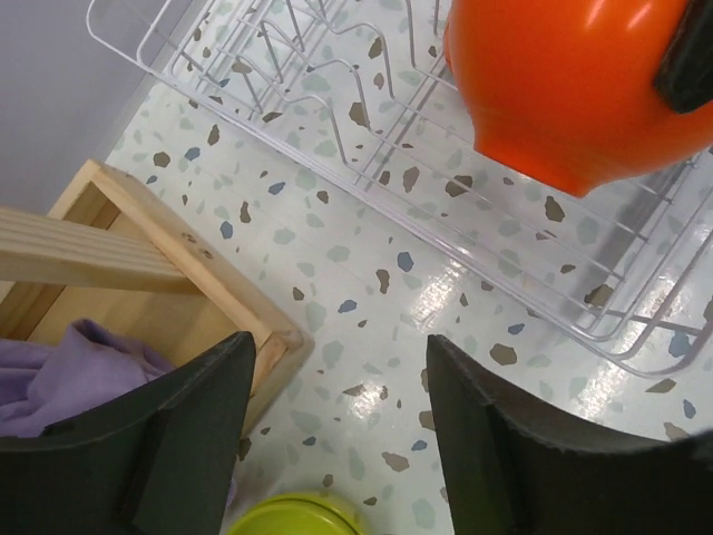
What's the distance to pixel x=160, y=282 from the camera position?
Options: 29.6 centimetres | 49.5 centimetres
29.6 centimetres
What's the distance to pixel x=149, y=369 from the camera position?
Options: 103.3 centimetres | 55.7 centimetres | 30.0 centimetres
30.0 centimetres
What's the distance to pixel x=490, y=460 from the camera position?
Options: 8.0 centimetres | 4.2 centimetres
8.0 centimetres
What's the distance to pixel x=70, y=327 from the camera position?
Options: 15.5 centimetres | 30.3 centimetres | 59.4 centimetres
30.3 centimetres
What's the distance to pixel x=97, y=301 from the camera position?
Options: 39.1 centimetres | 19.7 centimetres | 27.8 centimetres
39.1 centimetres
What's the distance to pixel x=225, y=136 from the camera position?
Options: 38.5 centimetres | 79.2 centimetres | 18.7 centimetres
38.5 centimetres
